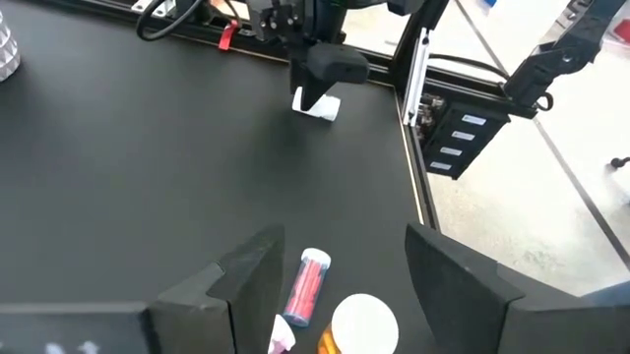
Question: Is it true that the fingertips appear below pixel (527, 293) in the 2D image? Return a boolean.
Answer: False.

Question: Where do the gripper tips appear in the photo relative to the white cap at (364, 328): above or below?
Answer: In the photo, the gripper tips are above the white cap at (364, 328).

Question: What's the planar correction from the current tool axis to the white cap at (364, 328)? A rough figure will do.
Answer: You'd move 2 cm to the right and 11 cm down.

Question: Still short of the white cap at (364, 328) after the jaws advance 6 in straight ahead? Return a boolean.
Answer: false

